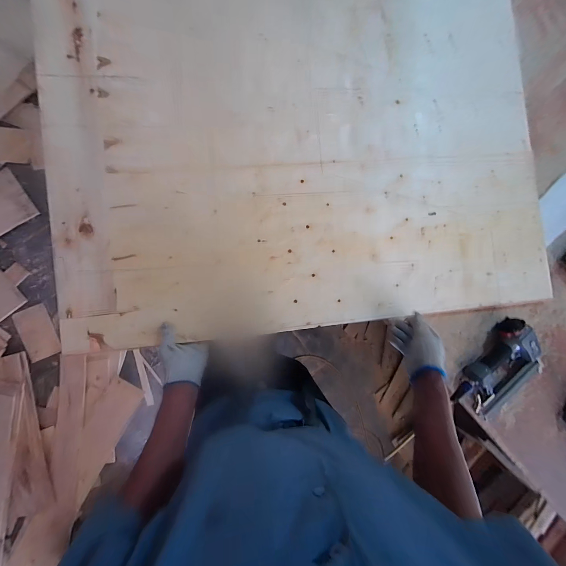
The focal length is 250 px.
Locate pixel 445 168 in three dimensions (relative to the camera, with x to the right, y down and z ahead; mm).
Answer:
(423, -299, 660)

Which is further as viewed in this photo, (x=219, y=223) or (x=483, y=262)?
(x=483, y=262)

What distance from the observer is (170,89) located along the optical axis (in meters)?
0.583

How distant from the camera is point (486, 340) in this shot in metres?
0.669

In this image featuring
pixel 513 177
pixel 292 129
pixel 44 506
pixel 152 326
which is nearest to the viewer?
pixel 152 326

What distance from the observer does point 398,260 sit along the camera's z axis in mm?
632

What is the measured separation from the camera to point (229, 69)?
0.599 metres

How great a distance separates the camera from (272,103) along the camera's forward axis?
616 mm

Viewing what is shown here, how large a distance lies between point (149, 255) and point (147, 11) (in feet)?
1.846

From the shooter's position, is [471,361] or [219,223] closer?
[219,223]

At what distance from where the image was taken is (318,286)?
2.004 feet

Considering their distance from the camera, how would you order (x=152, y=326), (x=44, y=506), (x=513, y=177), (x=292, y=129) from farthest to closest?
1. (x=44, y=506)
2. (x=513, y=177)
3. (x=292, y=129)
4. (x=152, y=326)

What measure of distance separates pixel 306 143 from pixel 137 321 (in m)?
0.582

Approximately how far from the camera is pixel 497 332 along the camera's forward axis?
2.187 feet

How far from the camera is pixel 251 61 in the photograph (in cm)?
60.7

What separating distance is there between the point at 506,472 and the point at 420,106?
143.0 cm

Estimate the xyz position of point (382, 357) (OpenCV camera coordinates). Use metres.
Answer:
(0.221, 0.166, 0.560)

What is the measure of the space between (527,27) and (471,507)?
1284 mm

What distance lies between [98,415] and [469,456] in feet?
5.926

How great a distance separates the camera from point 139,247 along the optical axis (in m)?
0.563

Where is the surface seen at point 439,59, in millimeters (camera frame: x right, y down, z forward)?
(423, -604, 681)

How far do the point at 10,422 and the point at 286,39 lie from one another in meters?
1.946
